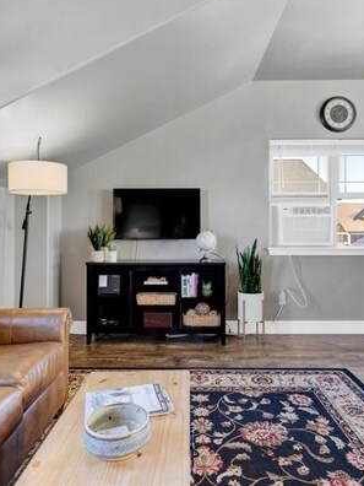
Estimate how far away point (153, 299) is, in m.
3.29
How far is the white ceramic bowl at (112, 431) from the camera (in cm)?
111.0
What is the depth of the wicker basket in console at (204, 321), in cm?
330.5
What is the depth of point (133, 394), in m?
1.43
